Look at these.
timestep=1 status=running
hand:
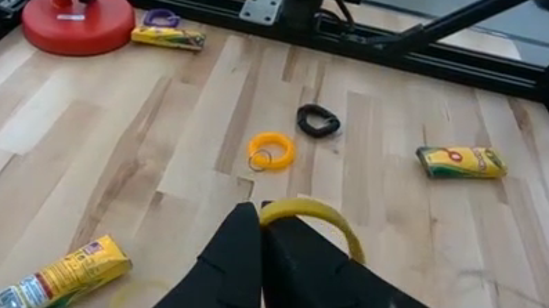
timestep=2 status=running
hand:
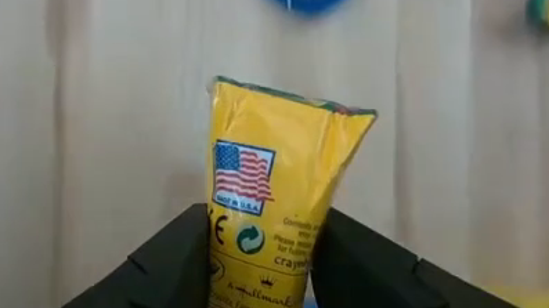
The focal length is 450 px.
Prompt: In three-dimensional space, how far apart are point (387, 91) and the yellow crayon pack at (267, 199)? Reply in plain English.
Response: Taking depth into account, point (387, 91) and the yellow crayon pack at (267, 199) are 190 mm apart.

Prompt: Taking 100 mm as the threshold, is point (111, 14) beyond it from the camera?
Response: Yep

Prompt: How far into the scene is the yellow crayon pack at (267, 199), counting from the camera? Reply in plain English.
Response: The depth at the yellow crayon pack at (267, 199) is 88 mm.

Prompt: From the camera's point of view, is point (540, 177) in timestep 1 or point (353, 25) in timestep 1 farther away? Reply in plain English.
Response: Between point (353, 25) in timestep 1 and point (540, 177) in timestep 1, the object deeper in the scene is point (353, 25) in timestep 1.

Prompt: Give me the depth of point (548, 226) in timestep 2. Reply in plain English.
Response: Measured from the camera, point (548, 226) in timestep 2 is 281 mm away.

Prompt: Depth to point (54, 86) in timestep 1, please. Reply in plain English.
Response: From where the picture was taken, point (54, 86) in timestep 1 is about 489 mm away.

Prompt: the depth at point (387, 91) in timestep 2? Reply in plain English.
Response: From the lens, point (387, 91) in timestep 2 is about 262 mm away.

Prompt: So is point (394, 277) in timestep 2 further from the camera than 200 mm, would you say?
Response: Nope

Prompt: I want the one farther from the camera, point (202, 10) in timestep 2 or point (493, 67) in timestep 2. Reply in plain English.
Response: Of point (202, 10) in timestep 2 and point (493, 67) in timestep 2, the one with the larger depth is point (493, 67) in timestep 2.

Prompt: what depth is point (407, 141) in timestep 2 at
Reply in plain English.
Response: The distance between the camera and point (407, 141) in timestep 2 comes out to 263 mm.

